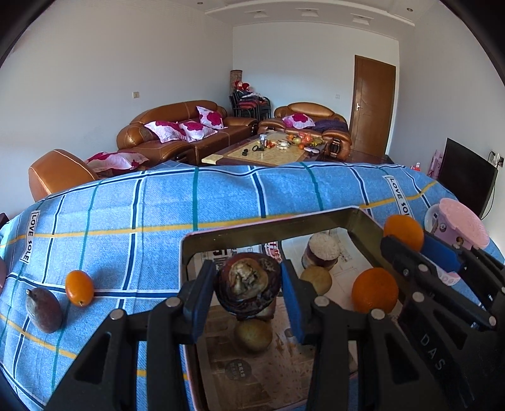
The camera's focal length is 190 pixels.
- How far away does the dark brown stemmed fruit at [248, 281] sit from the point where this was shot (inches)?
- 3.9 in or so.
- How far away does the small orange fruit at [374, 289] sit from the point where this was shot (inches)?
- 4.9 in or so.
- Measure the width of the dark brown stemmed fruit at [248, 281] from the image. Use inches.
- My estimate is 1.4 in.
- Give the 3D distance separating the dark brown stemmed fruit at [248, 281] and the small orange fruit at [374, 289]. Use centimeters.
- Around 11.0 cm.
